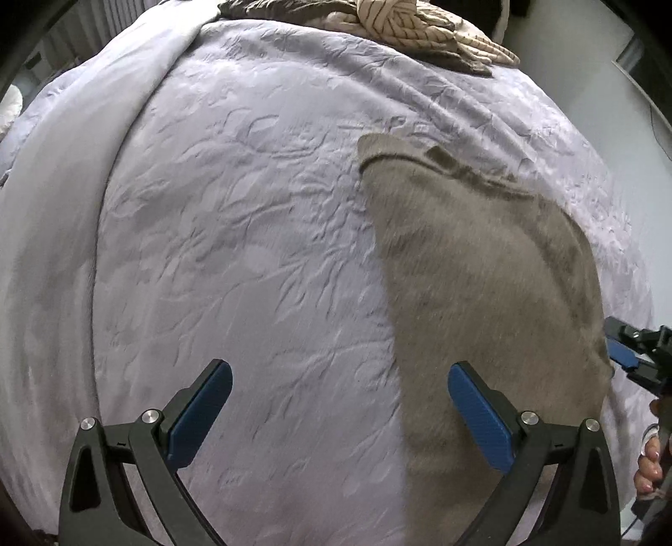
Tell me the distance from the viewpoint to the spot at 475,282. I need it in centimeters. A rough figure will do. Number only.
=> 16
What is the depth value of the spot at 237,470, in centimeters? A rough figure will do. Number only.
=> 13
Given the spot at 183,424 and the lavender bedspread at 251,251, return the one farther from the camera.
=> lavender bedspread at 251,251
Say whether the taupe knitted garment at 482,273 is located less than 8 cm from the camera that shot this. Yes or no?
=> no
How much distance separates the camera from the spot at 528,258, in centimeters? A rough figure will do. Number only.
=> 17
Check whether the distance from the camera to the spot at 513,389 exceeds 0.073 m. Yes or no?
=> yes
